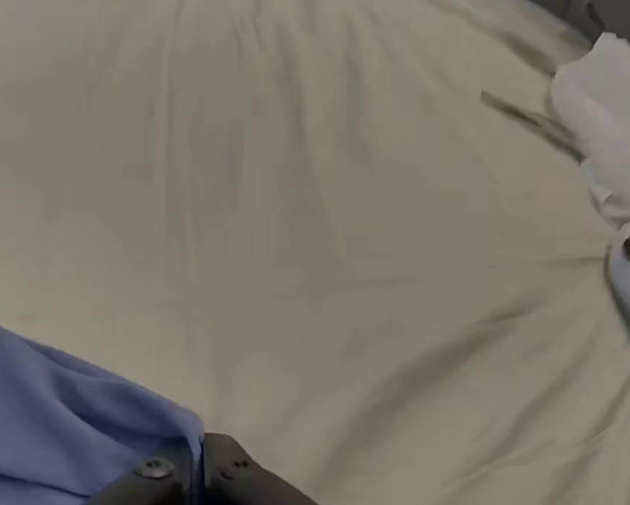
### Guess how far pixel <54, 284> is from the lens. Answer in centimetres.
18.2

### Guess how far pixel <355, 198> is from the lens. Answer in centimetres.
24.8

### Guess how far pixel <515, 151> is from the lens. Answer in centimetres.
31.1

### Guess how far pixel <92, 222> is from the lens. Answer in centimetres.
20.8

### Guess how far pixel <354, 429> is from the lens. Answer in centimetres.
17.0

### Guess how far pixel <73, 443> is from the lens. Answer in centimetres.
12.1

